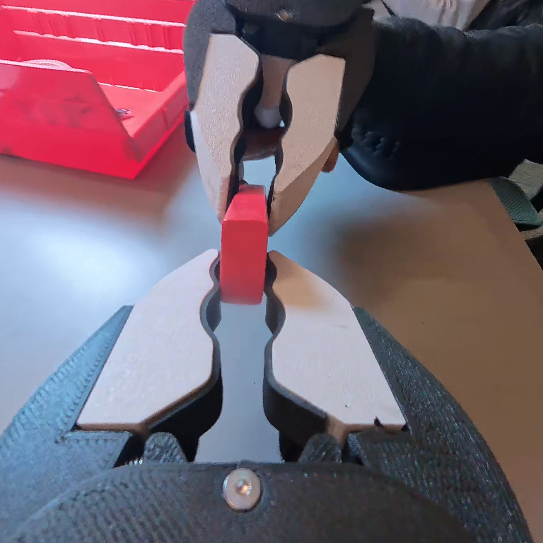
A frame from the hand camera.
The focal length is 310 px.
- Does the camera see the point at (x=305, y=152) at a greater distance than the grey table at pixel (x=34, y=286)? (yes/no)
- No.
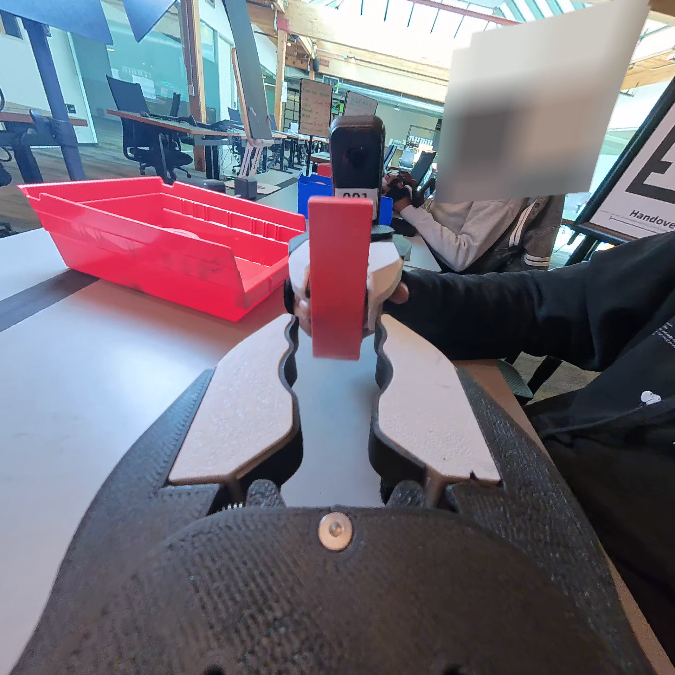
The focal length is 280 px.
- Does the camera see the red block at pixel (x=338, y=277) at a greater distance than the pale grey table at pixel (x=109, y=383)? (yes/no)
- No.
